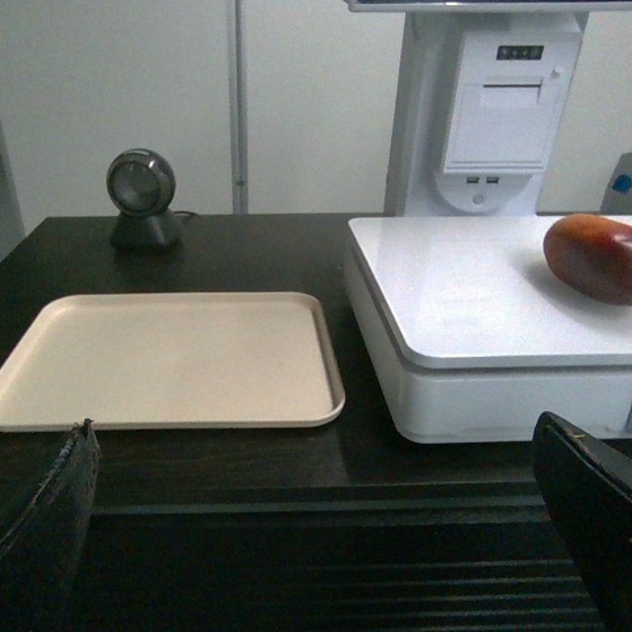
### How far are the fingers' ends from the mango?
About 37.9cm

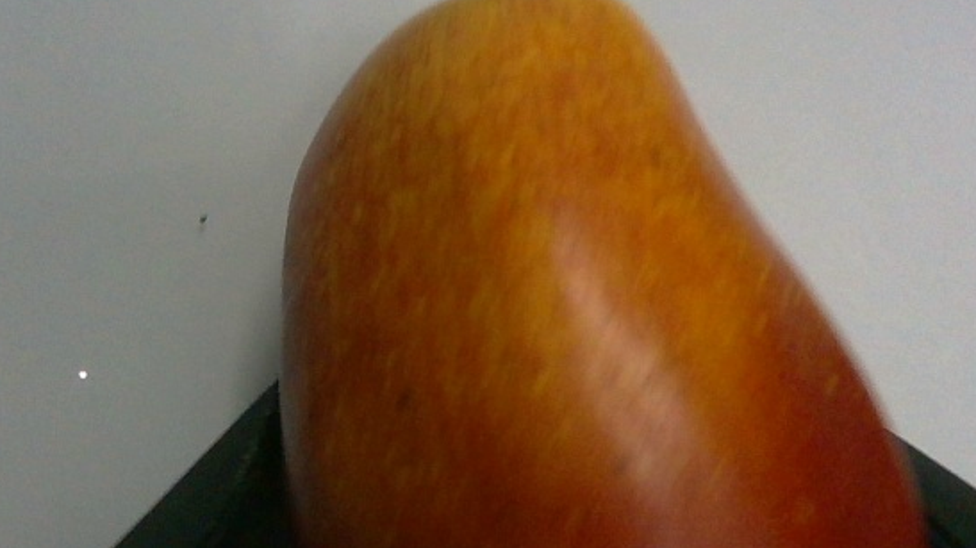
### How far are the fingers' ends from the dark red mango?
About 4.3cm

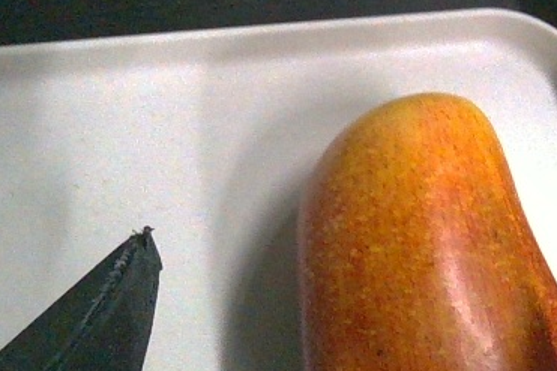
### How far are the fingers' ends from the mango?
About 1.8cm

